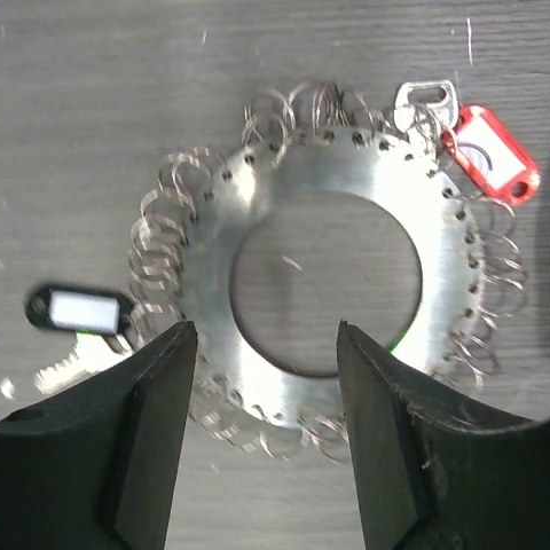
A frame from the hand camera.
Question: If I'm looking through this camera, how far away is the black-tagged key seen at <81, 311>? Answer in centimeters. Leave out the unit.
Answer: 20.3

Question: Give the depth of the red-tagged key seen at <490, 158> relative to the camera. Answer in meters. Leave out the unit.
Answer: 0.185

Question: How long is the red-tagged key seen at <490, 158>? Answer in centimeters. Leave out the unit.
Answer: 4.6

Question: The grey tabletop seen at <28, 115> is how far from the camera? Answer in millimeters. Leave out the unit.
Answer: 185

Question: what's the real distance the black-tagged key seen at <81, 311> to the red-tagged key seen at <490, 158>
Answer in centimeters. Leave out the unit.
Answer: 18.9

